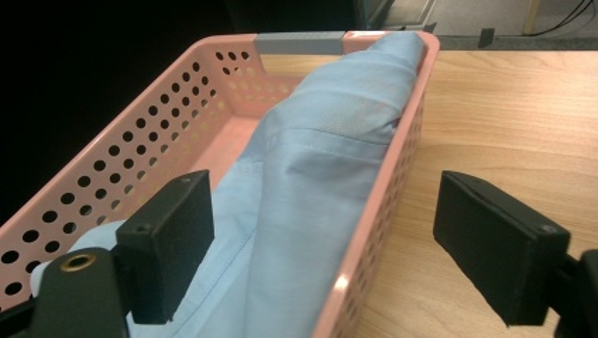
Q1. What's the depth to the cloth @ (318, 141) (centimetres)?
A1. roughly 14.1 cm

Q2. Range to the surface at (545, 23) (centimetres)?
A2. roughly 127.5 cm

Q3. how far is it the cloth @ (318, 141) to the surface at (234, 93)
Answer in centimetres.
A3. roughly 19.0 cm

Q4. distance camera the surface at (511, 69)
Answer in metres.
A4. roughly 0.262 m

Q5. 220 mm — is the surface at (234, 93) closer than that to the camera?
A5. no

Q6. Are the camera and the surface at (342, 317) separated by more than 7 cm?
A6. yes

